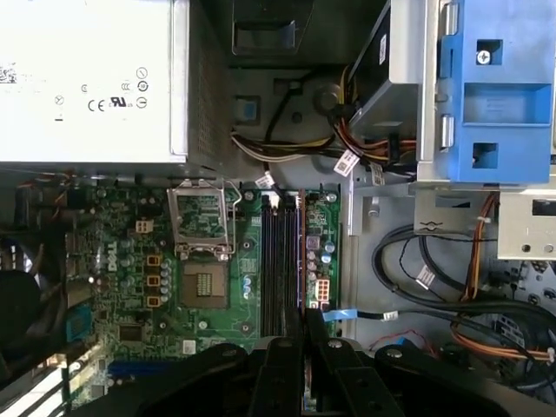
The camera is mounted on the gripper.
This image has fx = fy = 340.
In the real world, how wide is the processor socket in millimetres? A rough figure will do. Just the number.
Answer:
41
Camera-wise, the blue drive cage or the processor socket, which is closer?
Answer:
blue drive cage
